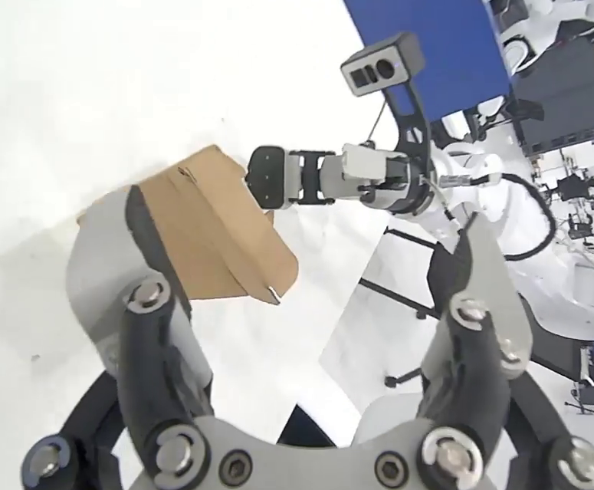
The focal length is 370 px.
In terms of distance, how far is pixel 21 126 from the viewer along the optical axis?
24.1 centimetres

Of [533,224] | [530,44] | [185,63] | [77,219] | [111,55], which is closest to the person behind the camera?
[77,219]

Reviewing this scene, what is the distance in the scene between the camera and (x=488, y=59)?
4.131 ft

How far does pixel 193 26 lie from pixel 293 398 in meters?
0.400

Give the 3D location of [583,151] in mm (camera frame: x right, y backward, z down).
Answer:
(4604, -5482, -1483)

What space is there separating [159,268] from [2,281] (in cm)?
20.1

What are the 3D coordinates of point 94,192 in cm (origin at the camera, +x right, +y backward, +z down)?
(-15.0, -27.3, -3.9)

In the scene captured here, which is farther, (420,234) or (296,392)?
(420,234)

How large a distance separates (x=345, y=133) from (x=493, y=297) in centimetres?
49.9

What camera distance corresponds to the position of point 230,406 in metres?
0.337

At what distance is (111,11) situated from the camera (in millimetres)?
299

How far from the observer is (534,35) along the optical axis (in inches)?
76.86

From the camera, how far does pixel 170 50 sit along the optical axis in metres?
0.339

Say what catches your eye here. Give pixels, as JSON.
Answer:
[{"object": "carton", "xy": [209, 236]}]

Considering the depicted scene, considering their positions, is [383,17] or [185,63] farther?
[383,17]

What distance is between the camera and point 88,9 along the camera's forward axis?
0.931 ft

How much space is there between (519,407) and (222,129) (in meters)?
0.358

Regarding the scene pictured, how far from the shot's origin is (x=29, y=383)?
230mm
